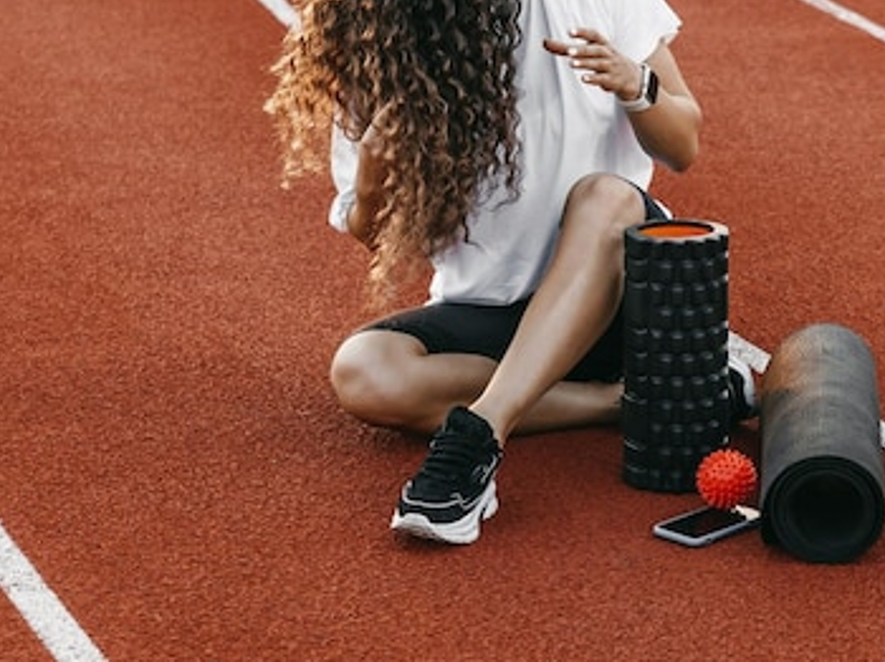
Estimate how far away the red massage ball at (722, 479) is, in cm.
521.1
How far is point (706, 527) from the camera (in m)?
5.168
